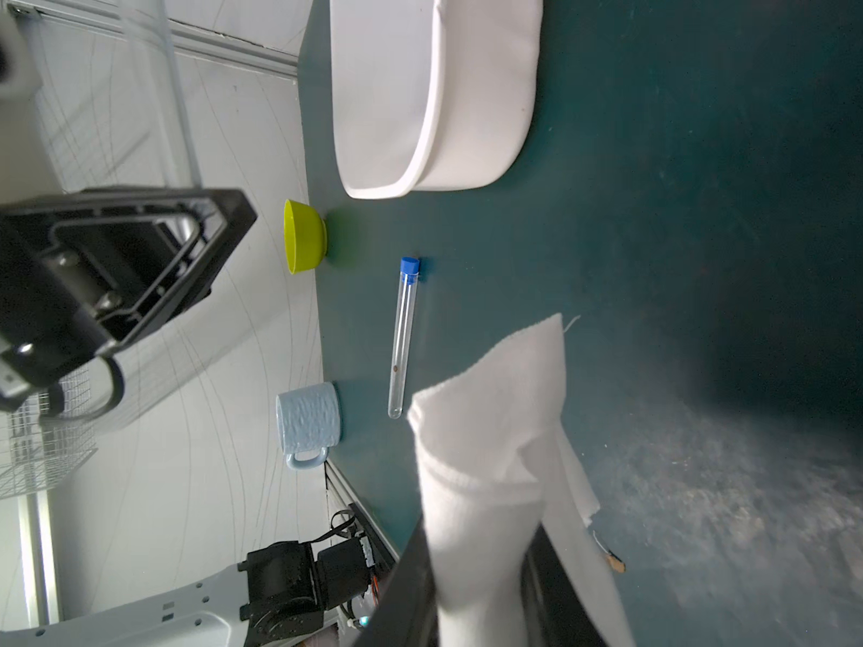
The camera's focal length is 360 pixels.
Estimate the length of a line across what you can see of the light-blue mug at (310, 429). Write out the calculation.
Actual size: about 14.3 cm
Endpoints: (302, 387), (317, 466)
Apparent size = sqrt((317 - 302)^2 + (466 - 387)^2) = 80 px
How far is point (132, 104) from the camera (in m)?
0.59
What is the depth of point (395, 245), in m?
0.36
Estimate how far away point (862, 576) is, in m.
0.10
